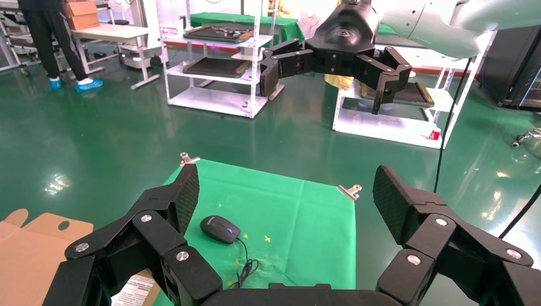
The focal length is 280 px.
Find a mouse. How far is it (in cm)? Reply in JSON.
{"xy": [219, 229], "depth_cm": 66.1}
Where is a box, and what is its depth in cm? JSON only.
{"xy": [78, 14], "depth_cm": 263.5}
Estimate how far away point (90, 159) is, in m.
1.924
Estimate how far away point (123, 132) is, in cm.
222.4
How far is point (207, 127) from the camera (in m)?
2.347
